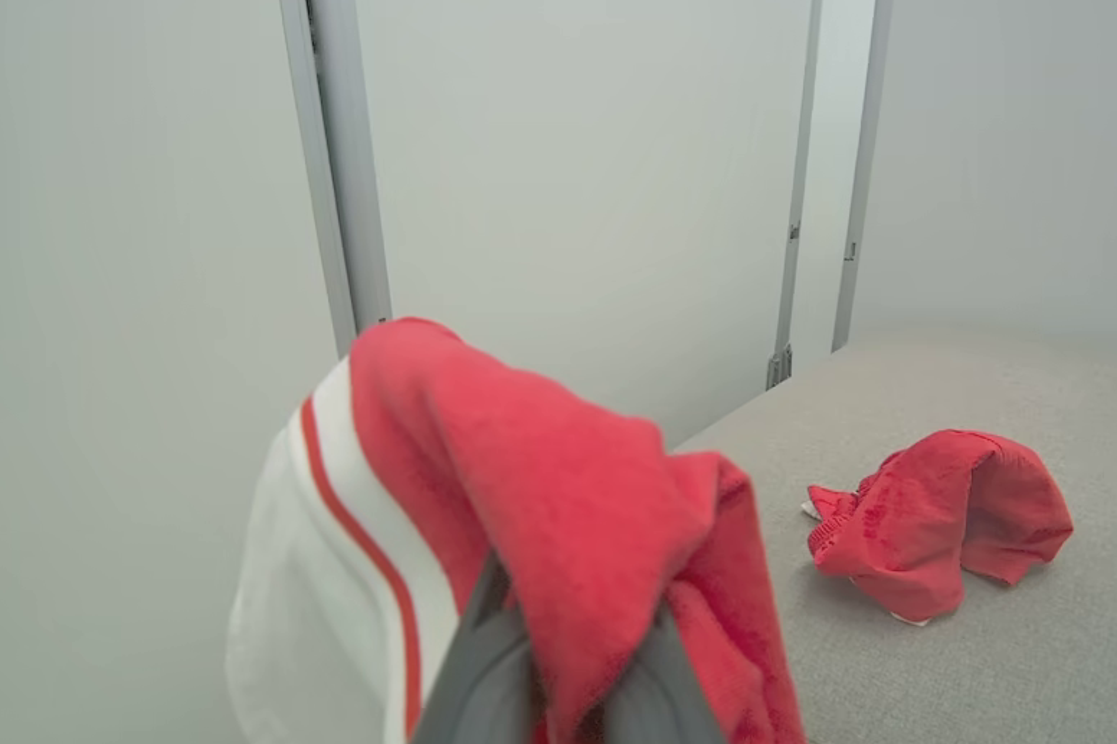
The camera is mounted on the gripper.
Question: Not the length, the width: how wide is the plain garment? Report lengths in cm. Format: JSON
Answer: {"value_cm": 10.5}

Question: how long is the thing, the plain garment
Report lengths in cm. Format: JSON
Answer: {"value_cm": 17.1}

